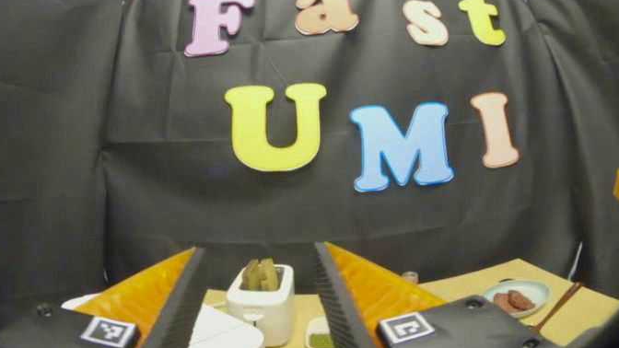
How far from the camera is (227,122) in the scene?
3.215 feet

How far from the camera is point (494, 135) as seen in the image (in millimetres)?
922

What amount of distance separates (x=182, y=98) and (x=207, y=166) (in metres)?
0.32

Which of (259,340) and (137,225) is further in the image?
(137,225)

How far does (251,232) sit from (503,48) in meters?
1.28

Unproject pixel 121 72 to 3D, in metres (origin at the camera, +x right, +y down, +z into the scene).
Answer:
(-0.811, -0.475, 1.005)

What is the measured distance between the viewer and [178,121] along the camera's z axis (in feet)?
3.24

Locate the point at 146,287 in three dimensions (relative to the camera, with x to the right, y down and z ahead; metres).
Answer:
(-0.064, 0.059, 0.103)

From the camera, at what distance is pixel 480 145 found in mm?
917

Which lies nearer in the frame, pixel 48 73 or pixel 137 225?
pixel 48 73

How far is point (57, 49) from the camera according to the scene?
676 millimetres

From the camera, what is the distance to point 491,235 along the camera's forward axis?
888mm

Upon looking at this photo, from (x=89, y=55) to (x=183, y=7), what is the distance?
0.49 meters

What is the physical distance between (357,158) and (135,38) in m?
1.13

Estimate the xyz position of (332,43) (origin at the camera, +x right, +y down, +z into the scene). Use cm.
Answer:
(10.0, -52.8, 96.8)

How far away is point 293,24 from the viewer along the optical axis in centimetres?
99.3

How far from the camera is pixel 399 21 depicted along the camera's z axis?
37.72 inches

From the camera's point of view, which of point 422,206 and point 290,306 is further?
point 422,206

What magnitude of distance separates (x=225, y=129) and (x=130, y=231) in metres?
0.58

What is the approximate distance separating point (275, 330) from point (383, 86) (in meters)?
0.89

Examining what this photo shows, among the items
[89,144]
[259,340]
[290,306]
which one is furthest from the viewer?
[89,144]

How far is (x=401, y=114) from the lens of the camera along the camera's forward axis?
3.126 ft

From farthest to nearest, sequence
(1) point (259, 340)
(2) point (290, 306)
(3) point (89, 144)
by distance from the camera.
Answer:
1. (3) point (89, 144)
2. (2) point (290, 306)
3. (1) point (259, 340)
